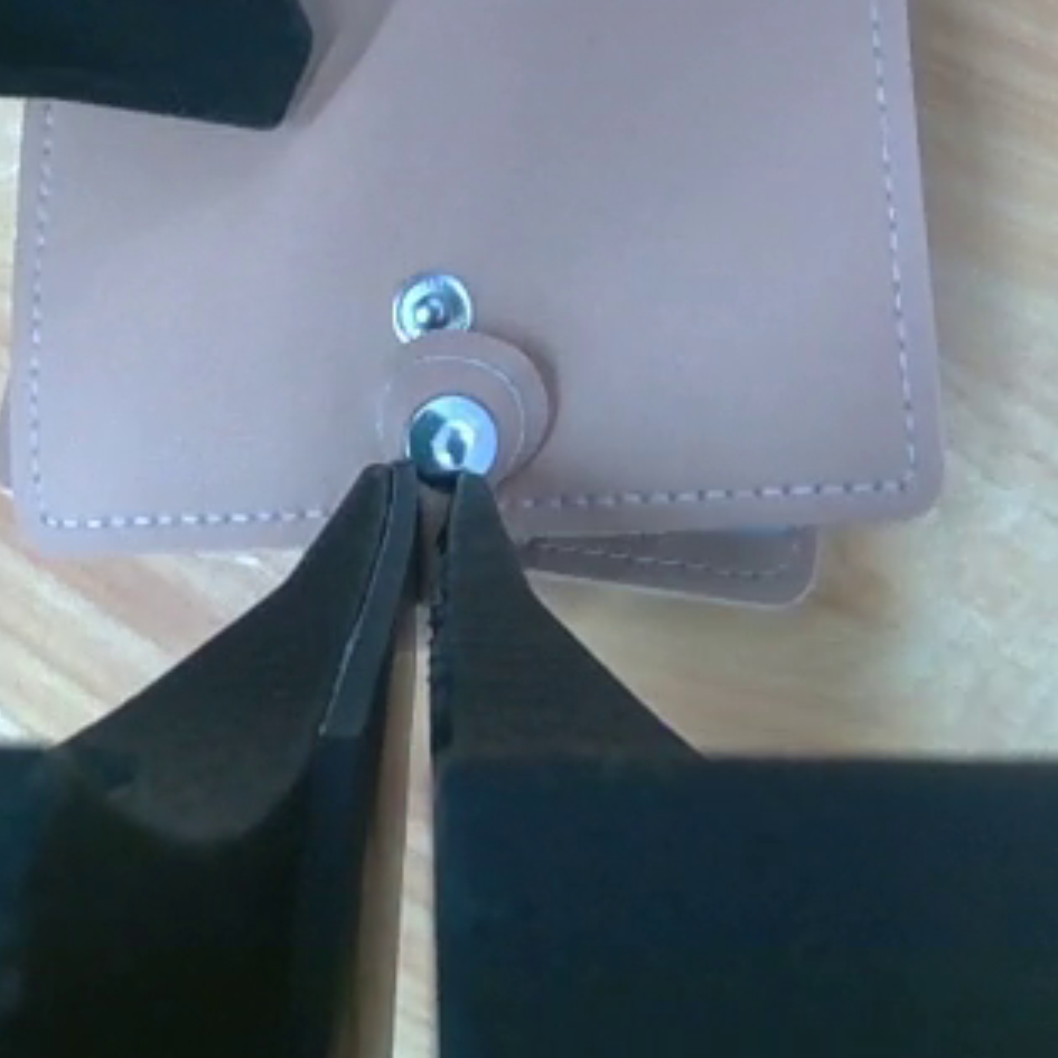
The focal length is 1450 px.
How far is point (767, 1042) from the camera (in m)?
0.029
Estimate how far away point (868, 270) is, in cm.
14.8
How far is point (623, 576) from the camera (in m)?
0.168
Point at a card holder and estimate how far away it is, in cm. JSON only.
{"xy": [599, 146], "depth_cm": 15.6}
